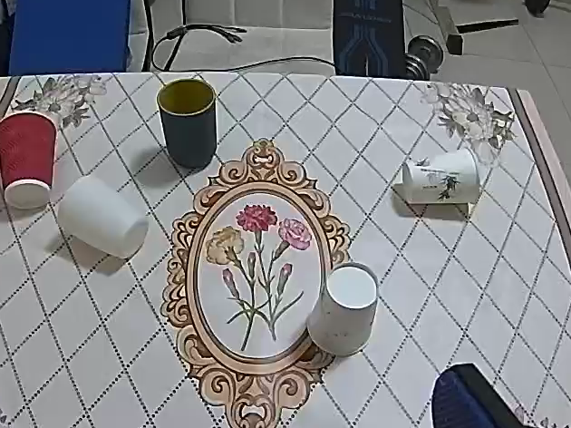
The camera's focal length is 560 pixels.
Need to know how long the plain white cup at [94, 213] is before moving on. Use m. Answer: Approx. 0.107 m
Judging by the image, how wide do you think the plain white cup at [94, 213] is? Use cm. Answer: Approx. 6.8 cm
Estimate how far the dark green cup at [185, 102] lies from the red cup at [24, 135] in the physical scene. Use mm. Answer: Approx. 215 mm
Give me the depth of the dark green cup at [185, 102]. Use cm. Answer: Approx. 70.3 cm
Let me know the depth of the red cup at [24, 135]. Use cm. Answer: Approx. 69.5 cm
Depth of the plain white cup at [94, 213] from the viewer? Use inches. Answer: Approx. 24.4 in
